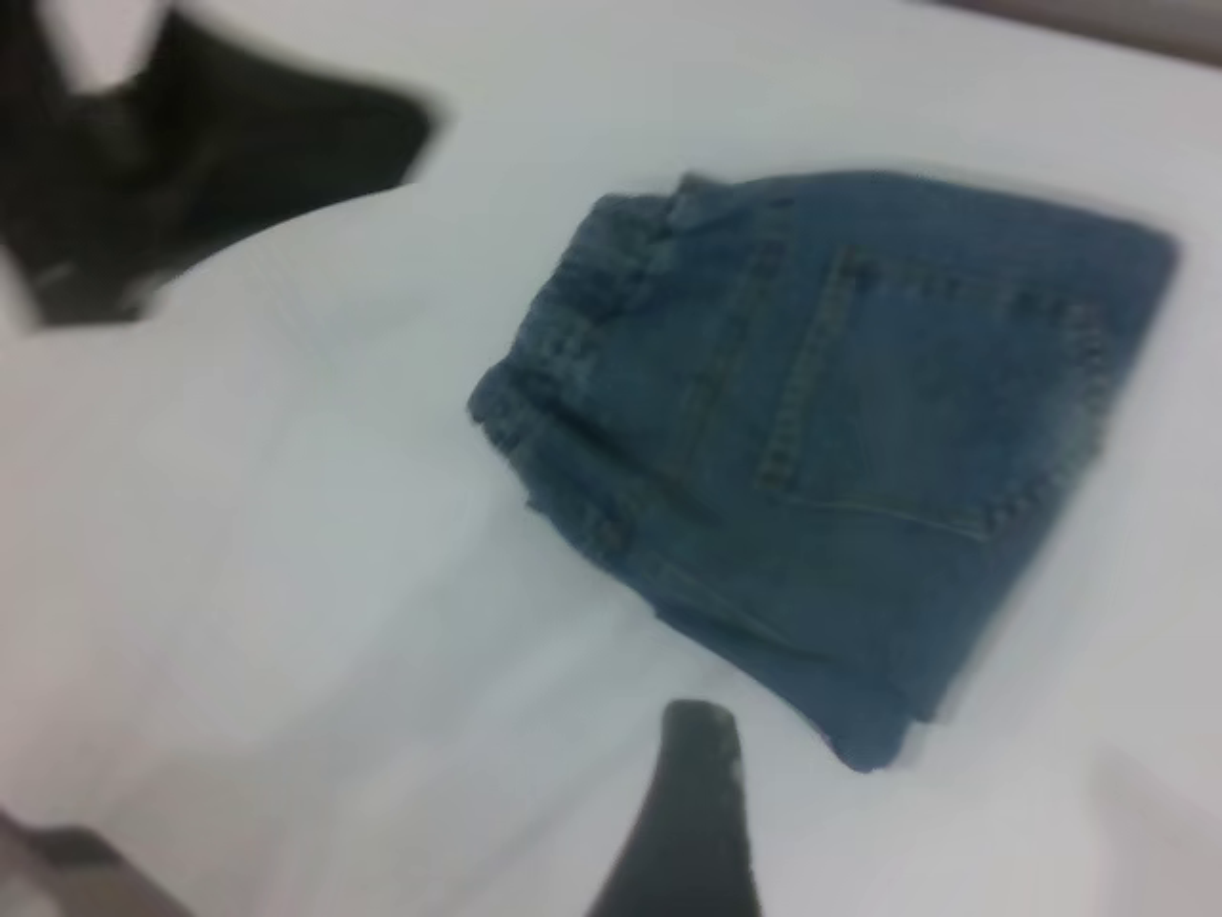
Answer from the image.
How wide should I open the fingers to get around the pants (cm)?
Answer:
29.2 cm
